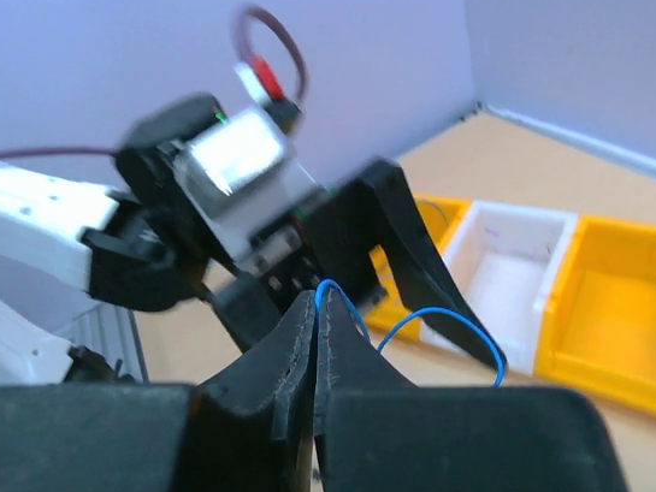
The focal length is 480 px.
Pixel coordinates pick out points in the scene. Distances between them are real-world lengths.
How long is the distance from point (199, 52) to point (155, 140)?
474 mm

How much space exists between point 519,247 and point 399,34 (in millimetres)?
426

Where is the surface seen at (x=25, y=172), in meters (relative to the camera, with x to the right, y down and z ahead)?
(-0.211, -0.051, 0.333)

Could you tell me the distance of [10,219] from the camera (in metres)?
0.309

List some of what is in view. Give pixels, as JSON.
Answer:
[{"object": "blue wire", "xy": [435, 309]}]

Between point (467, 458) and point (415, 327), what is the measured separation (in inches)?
19.53

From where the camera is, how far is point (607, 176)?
64.4cm

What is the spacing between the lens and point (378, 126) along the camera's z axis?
85.1 centimetres

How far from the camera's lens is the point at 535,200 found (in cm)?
65.3

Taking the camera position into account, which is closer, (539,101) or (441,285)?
(441,285)

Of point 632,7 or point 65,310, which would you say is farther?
point 65,310

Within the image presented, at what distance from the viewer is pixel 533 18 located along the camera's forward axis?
0.700 m

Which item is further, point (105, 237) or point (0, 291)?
point (0, 291)

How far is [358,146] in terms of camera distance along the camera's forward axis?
2.801ft

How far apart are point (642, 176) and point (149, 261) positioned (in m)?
0.632

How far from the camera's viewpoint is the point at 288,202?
24.0 centimetres

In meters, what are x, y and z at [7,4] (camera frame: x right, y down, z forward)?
(-0.373, -0.282, 0.551)

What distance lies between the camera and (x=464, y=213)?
562 mm
